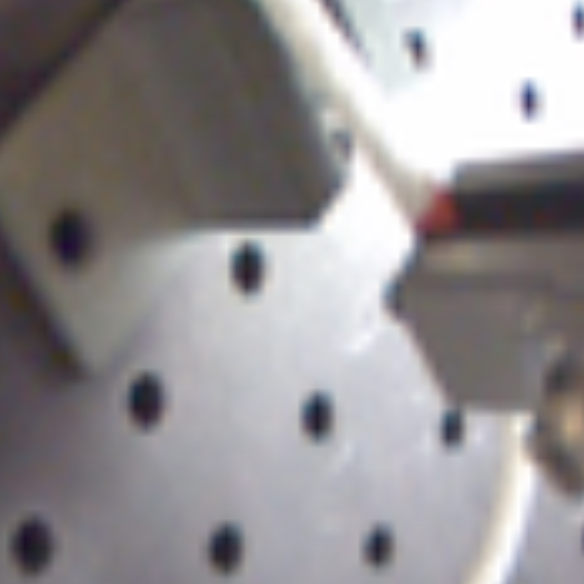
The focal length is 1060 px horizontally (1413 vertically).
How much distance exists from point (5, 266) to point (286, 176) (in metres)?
0.041

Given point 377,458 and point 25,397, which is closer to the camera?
point 25,397

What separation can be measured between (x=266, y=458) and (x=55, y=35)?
6.4 centimetres

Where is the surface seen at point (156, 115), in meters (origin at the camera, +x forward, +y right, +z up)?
(0.157, -0.020, 0.020)

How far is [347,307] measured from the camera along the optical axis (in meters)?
0.189

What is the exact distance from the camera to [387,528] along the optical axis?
0.649ft

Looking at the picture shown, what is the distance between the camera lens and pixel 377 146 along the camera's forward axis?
13.4cm

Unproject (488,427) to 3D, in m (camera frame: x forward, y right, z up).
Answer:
(0.215, 0.040, -0.021)

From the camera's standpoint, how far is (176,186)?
0.161 metres

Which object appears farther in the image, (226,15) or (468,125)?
(468,125)

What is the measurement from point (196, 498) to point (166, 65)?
5.4cm

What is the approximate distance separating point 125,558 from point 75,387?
2.2cm

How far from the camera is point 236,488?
6.87 inches

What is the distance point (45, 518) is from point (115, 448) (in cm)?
1.4

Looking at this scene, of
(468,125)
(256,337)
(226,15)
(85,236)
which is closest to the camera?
(226,15)

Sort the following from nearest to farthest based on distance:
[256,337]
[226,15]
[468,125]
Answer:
[226,15]
[256,337]
[468,125]

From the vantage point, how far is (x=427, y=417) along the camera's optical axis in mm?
203

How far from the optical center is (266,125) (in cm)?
14.2

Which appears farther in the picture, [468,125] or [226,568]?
[468,125]

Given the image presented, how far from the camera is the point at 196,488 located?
17.0cm

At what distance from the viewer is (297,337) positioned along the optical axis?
18.2 centimetres

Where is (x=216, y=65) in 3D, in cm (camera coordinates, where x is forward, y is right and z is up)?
(14.1, -1.0, 2.3)

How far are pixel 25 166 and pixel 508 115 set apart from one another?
110 millimetres
